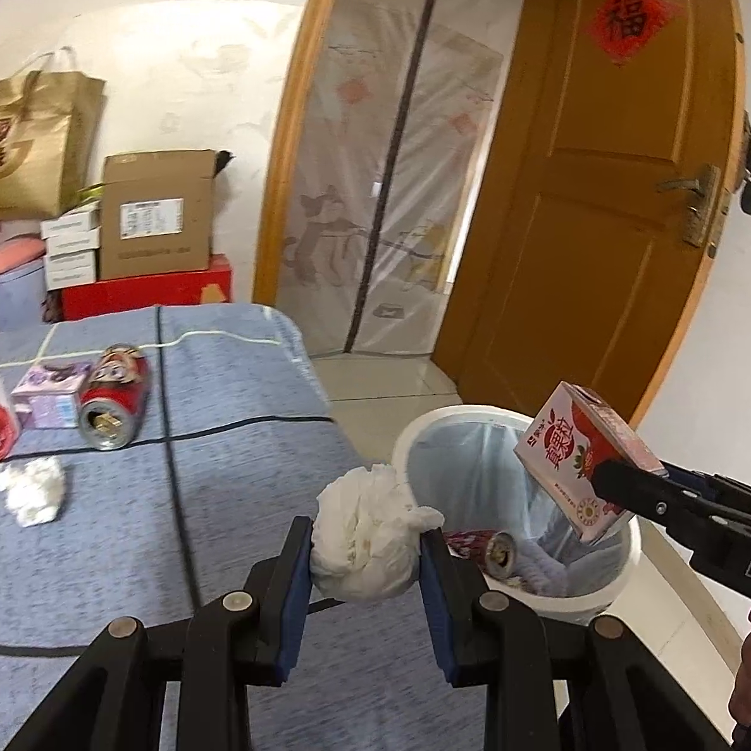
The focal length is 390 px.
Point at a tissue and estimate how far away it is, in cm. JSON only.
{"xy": [370, 524], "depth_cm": 10.8}
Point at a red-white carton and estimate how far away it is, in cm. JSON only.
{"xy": [577, 432], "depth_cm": 17.1}
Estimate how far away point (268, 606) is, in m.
0.076
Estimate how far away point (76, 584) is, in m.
0.162
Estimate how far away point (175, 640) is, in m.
0.065
